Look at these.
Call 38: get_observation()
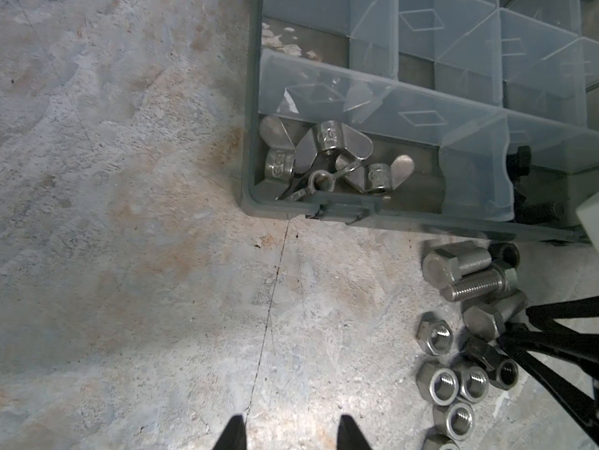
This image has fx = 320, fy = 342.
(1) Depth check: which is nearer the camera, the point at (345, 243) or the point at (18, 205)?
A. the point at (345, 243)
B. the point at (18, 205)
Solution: B
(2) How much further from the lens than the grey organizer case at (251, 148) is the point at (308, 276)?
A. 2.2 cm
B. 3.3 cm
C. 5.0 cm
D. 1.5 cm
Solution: C
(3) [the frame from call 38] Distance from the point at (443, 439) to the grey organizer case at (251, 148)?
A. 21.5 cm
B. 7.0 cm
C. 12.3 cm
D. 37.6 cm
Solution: A
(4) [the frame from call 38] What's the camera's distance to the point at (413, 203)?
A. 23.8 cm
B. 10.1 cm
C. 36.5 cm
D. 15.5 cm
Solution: A
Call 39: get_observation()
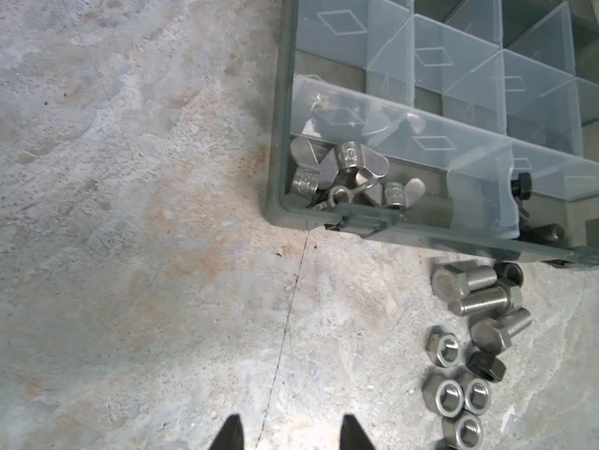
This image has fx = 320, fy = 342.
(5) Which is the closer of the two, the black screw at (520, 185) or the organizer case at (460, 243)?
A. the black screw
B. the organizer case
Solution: B
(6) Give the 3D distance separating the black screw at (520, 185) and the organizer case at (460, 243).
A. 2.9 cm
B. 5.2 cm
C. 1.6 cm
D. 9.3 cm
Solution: D
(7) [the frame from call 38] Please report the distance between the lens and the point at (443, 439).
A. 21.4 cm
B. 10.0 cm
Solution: A
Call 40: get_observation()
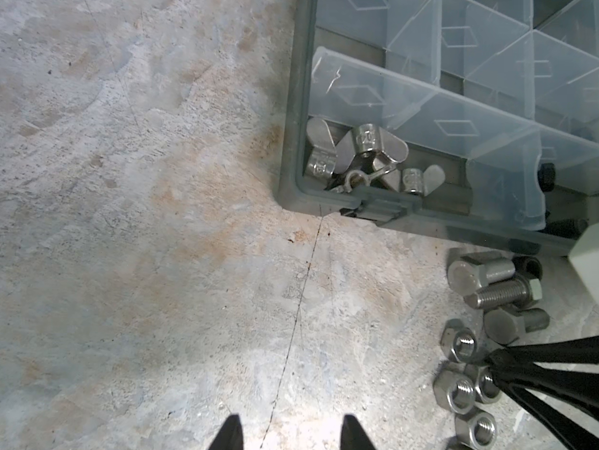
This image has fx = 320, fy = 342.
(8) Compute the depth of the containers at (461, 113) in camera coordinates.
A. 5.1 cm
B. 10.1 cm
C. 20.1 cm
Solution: C
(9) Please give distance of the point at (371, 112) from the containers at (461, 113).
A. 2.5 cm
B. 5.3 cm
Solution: B
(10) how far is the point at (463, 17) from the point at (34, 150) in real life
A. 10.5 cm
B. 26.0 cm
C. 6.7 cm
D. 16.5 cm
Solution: B
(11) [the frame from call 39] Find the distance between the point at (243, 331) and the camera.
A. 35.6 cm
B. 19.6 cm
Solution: B
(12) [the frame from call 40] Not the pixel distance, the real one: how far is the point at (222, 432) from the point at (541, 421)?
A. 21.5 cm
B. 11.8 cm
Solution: A
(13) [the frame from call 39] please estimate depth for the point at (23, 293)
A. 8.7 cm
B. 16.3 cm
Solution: B
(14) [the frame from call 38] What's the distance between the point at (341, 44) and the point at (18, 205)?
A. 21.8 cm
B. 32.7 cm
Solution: A
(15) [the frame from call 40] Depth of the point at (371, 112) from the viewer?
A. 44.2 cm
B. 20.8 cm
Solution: B
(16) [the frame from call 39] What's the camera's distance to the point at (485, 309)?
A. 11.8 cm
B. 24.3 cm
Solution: B
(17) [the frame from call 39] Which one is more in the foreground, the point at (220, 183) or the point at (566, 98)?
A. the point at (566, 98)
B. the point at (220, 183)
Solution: B
